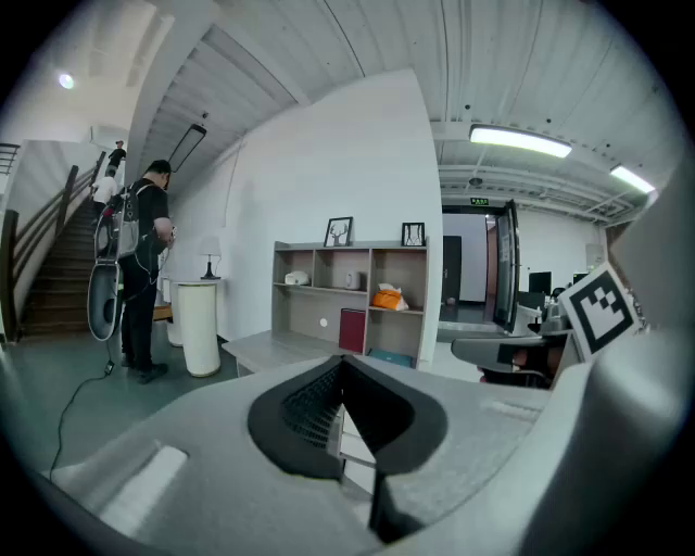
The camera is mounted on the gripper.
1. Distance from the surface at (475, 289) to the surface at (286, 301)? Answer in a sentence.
From the surface at (286, 301) to the surface at (475, 289) it is 436 cm.
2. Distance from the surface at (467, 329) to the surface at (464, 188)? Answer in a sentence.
From the surface at (464, 188) to the surface at (467, 329) it is 272 cm.
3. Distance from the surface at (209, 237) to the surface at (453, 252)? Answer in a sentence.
From the surface at (453, 252) to the surface at (209, 237) it is 473 cm.
